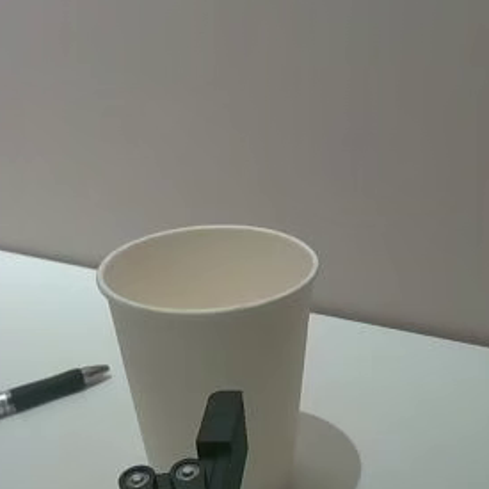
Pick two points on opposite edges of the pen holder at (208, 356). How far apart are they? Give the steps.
Real size ≈ 7.4 cm
Opposite edges: (121, 359), (301, 382)
Apparent size = √((301 − 121)² + (382 − 359)²) = 181 px
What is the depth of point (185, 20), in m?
0.45
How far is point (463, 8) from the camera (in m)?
0.38
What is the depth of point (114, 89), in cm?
48.6
